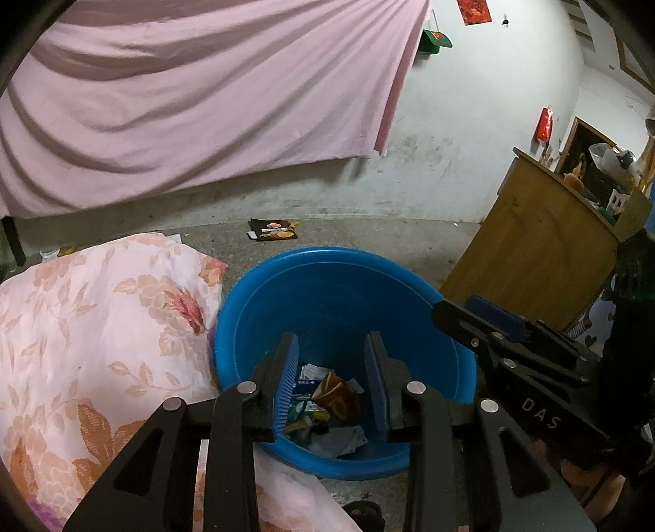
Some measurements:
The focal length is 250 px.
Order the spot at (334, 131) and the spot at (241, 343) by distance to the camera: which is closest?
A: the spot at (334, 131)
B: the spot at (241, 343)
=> B: the spot at (241, 343)
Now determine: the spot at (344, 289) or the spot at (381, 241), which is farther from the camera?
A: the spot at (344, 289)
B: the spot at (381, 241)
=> B: the spot at (381, 241)
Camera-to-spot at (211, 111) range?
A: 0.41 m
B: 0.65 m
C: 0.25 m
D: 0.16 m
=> B: 0.65 m
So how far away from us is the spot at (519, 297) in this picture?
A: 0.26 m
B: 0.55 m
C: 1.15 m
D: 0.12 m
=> B: 0.55 m
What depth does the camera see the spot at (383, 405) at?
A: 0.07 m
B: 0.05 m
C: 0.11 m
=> A: 0.07 m
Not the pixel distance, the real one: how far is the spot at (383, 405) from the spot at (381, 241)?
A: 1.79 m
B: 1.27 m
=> B: 1.27 m
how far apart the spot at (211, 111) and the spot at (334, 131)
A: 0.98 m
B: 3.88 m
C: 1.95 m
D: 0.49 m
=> D: 0.49 m
